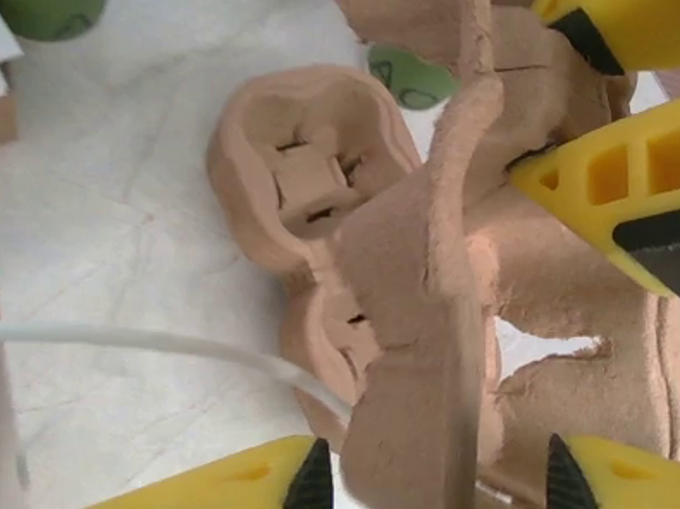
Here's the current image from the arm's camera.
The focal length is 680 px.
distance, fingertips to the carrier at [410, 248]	3.3 cm.
